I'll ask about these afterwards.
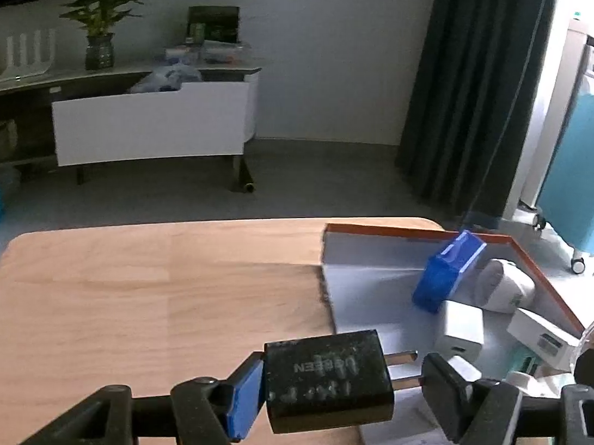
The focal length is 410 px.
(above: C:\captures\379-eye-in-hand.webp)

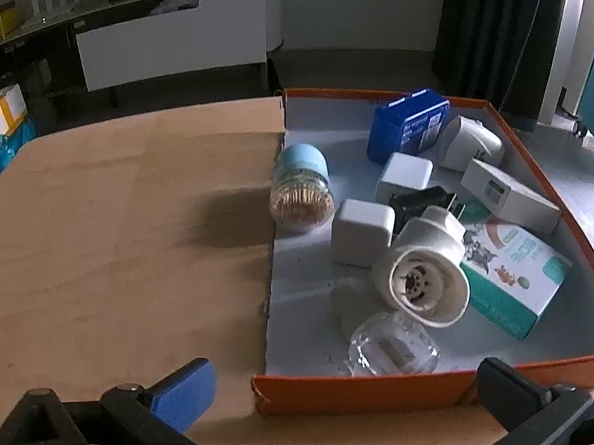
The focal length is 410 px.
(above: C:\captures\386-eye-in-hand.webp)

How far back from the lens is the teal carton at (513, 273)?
Somewhere near 9.9 in.

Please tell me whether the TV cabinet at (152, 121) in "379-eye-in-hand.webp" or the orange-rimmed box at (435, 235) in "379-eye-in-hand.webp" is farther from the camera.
The TV cabinet, by depth.

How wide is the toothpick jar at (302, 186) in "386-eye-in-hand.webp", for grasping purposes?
About 1.7 in.

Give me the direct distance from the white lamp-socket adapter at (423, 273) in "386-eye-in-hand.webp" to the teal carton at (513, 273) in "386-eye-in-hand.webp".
I get 2.7 in.

